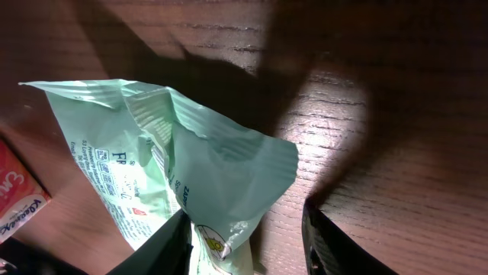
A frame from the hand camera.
Input: If the packet at (x=24, y=198) got shoved away from the pale green wipes pack, would it move to the right from the camera's view?
Output: no
Input: Name the side of the packet at (x=24, y=198) where the pale green wipes pack is, right or left.
Output: right
Input: Is it correct to say that the pale green wipes pack sits farther from the camera than the packet at (x=24, y=198)?
Output: no
